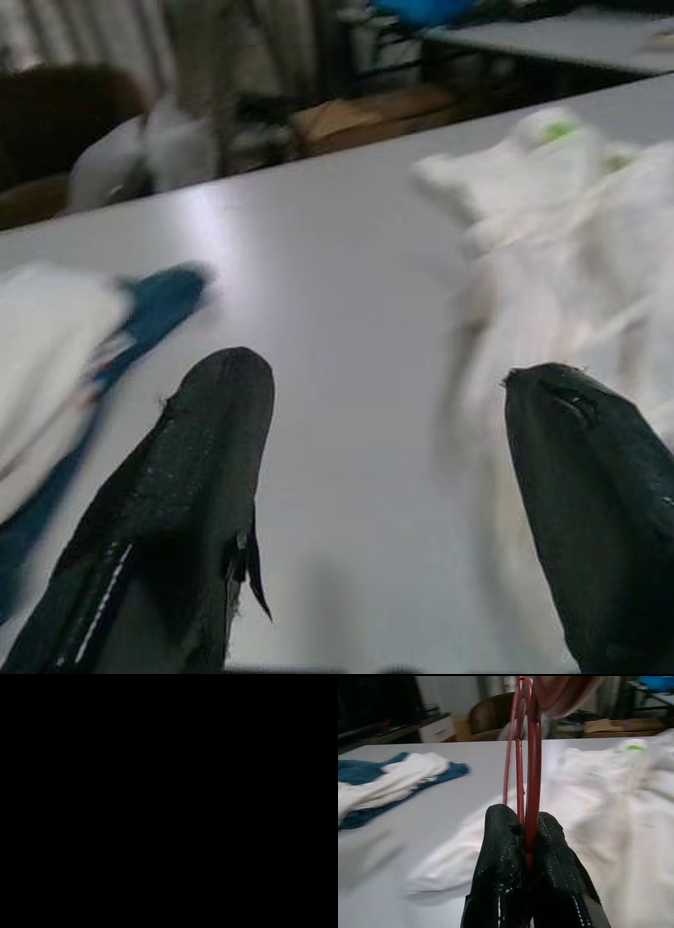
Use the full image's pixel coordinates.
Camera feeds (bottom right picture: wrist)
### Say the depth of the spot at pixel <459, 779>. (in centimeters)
53.1 cm

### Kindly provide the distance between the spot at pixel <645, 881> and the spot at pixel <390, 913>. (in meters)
0.264 m

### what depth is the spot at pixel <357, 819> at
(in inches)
16.0 in

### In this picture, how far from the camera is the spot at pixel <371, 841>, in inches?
14.4 in

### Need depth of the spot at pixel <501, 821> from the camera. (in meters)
0.074 m

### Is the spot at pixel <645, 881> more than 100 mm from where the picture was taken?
yes

